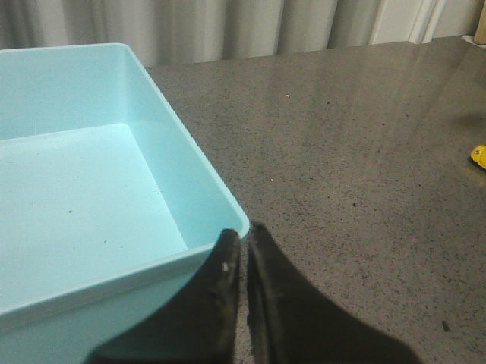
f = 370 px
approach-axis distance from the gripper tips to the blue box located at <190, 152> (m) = 0.164
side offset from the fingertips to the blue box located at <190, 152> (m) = 0.036 left
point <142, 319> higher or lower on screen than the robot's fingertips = lower
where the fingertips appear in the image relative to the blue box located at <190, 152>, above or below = below
